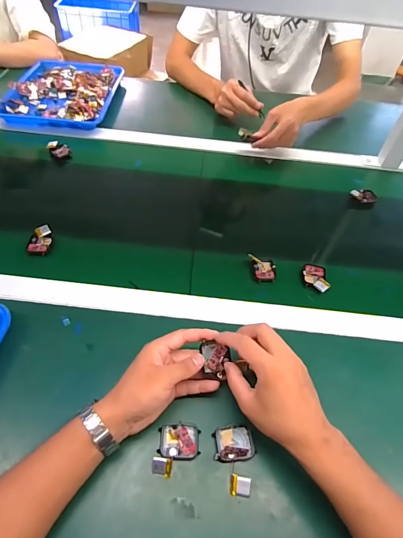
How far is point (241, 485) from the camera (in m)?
0.366
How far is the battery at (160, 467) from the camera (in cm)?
37.5
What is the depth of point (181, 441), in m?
0.389
